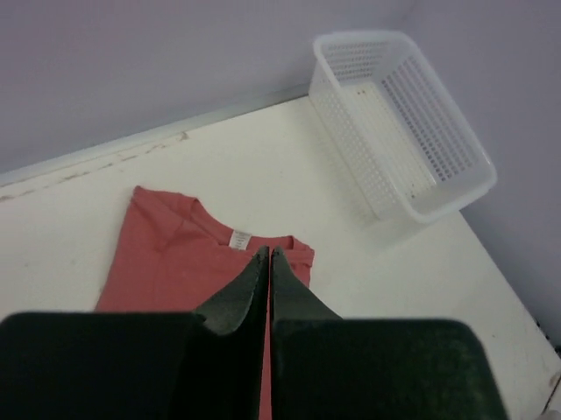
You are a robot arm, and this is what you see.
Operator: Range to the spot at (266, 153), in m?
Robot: ~0.542 metres.
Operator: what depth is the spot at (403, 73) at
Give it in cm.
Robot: ~67.9 centimetres.
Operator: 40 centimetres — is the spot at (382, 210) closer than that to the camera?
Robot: No.
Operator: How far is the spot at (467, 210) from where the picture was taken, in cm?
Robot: ~73.0 centimetres.
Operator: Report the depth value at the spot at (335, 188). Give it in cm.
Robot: ~57.6 centimetres.
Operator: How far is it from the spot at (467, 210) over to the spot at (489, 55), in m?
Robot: ~0.307 metres.
